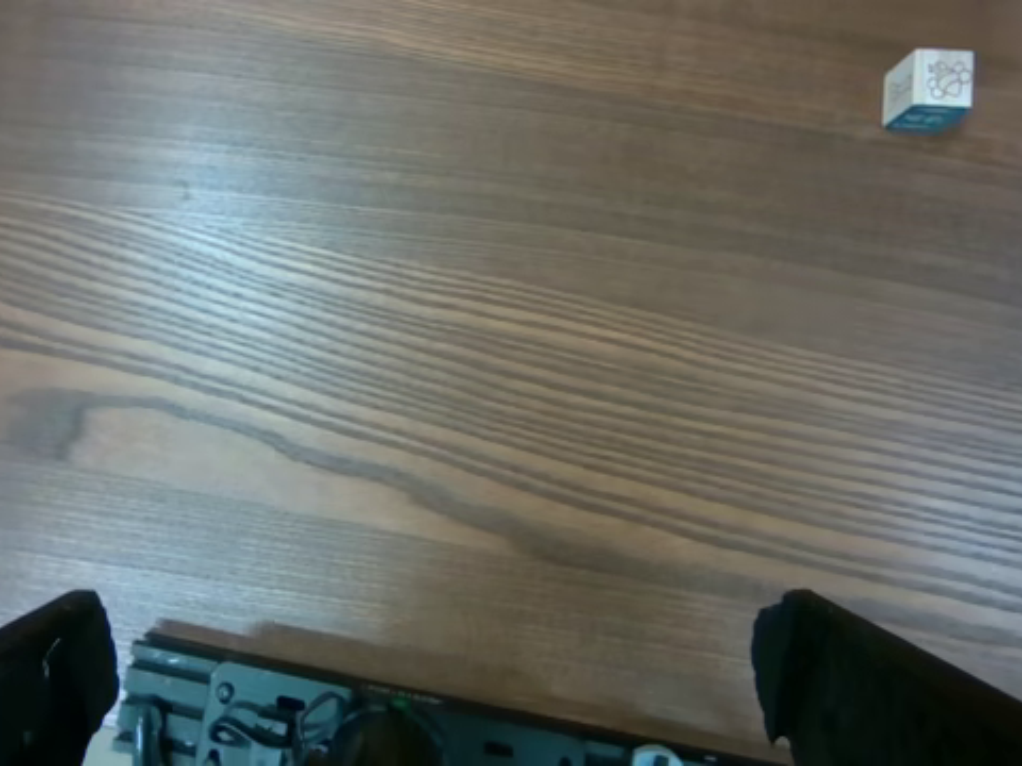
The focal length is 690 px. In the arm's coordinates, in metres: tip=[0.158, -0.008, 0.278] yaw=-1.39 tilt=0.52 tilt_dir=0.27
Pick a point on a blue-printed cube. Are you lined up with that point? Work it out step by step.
Blue-printed cube: at (929, 84)
Where the gripper would land: (470, 478)
Error right in the image ≈ 0.239 m
Error up in the image ≈ 0.210 m
Image right, in the arm's axes = (cos(yaw), sin(yaw)) = (cos(-1.39), sin(-1.39)) = (0.180, -0.984)
Image up, in the arm's axes = (-sin(yaw), cos(yaw)) = (0.984, 0.180)
Move = error right · image right + error up · image up = 0.239 · (0.180, -0.984) + 0.210 · (0.984, 0.180) = (0.250, -0.197) m
New position = tip + move = (0.158, -0.008) + (0.250, -0.197) = (0.408, -0.205) m
Length of the move = √(0.250² + (-0.197)²) = 0.318 m
Lined up (within 0.02 m)? 0.318 ≥ 0.02, so no
